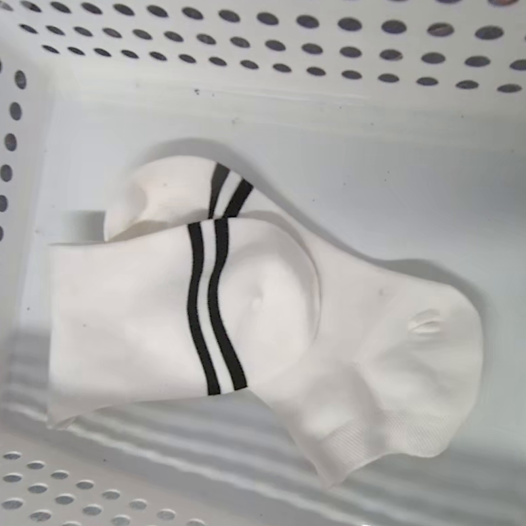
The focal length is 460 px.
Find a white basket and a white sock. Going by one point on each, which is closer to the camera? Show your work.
White basket: pixel (461, 183), depth: about 19.0 cm
White sock: pixel (186, 309), depth: about 21.4 cm
Comparison: 19.0 < 21.4
Closer: white basket
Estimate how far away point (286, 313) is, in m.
0.207
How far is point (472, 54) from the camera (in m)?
0.153
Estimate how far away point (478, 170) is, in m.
0.188
